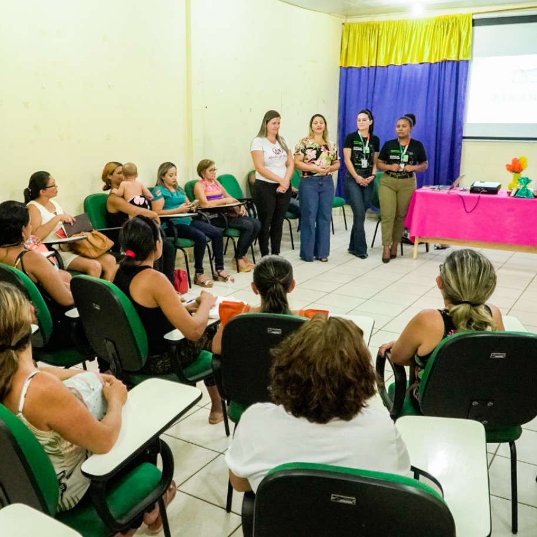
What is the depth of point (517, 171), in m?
5.590
